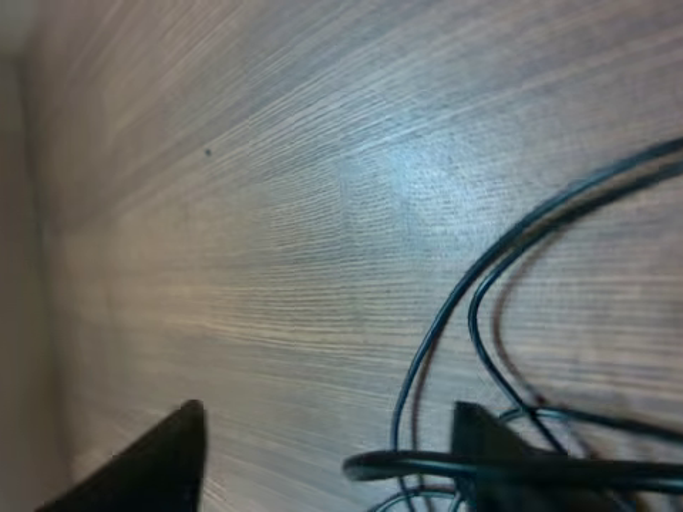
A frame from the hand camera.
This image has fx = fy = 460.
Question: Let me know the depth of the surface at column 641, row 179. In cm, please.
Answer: Close to 14.4 centimetres.

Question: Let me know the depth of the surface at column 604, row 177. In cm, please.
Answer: About 15.1 centimetres from the camera.

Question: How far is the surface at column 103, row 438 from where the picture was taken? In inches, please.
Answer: The depth is 21.6 inches.

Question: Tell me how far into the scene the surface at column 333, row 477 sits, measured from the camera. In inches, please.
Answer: The camera is 10.2 inches from the surface at column 333, row 477.

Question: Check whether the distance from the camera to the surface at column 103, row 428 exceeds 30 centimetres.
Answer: Yes

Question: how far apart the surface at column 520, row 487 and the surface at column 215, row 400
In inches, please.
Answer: Around 12.3 inches.

